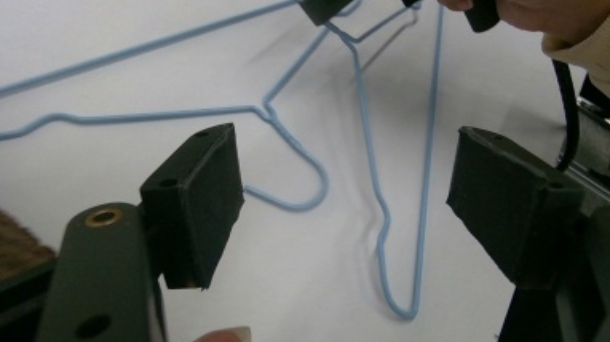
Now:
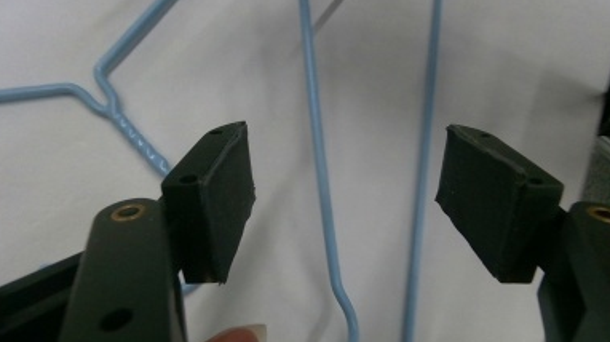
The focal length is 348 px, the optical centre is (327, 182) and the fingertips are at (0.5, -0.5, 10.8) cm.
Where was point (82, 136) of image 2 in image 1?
[258, 132]
